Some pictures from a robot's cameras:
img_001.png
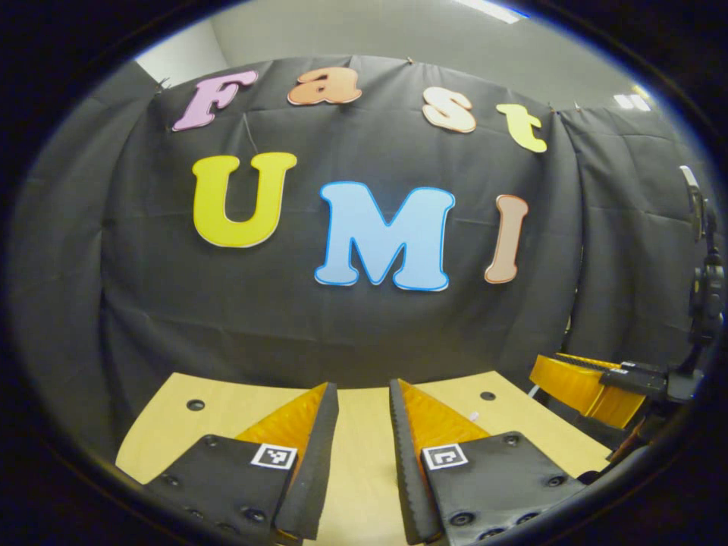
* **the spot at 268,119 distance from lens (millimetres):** 490
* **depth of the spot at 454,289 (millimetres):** 646
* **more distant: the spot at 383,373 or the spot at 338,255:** spot at 383,373
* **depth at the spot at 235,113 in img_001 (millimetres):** 472
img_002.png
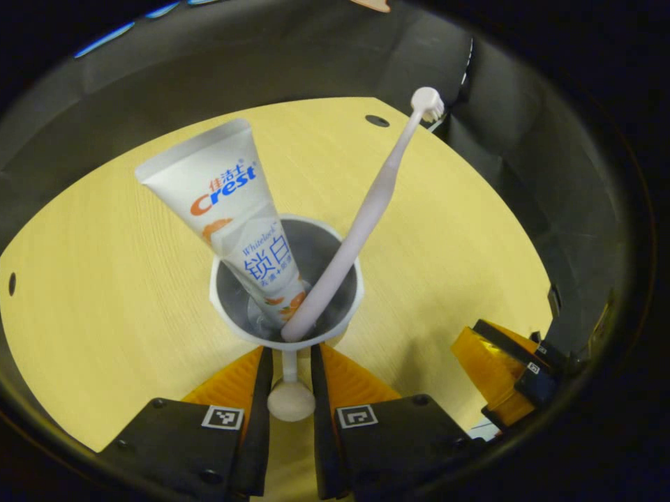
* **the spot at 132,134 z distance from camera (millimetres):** 245
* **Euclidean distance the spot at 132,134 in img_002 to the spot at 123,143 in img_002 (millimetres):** 30
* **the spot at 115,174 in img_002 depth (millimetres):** 227
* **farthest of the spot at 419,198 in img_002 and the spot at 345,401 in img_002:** spot at 419,198 in img_002
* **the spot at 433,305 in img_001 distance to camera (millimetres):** 647
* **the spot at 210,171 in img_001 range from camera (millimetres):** 497
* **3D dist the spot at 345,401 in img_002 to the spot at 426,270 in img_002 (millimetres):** 225
